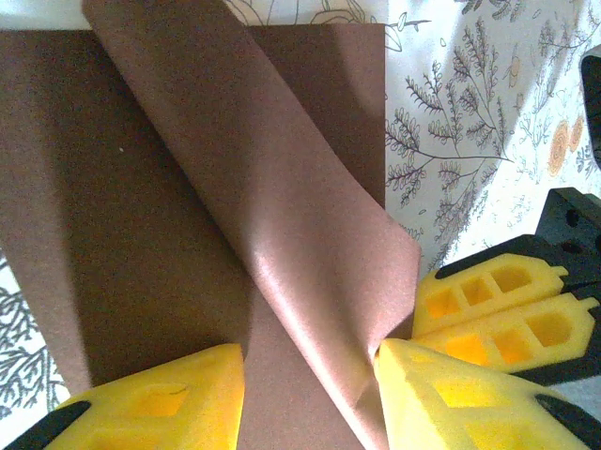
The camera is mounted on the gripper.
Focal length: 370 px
1. Would a move to the left bring the gripper in line with the sheet @ column 142, row 187?
Yes
2. In the wrist camera, up or down from the end effector centerline, how far is the sheet @ column 142, row 187?
Up 48mm
3. What's the distance from my viewpoint to the sheet @ column 142, row 187?
70mm
